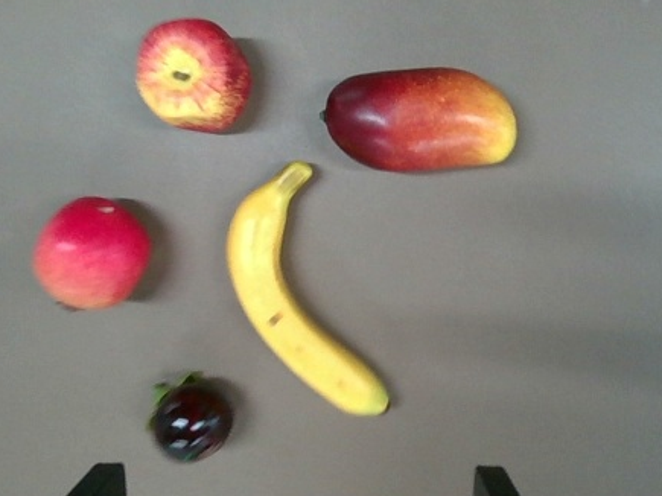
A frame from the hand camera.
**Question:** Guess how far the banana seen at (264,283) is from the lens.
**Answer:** It's 414 millimetres away.

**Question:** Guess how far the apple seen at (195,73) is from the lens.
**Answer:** It's 365 millimetres away.

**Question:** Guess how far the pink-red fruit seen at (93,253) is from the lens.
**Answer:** It's 399 millimetres away.

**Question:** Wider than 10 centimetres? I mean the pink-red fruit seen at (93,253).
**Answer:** No.

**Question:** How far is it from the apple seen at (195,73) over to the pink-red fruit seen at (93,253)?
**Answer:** Somewhere around 139 millimetres.

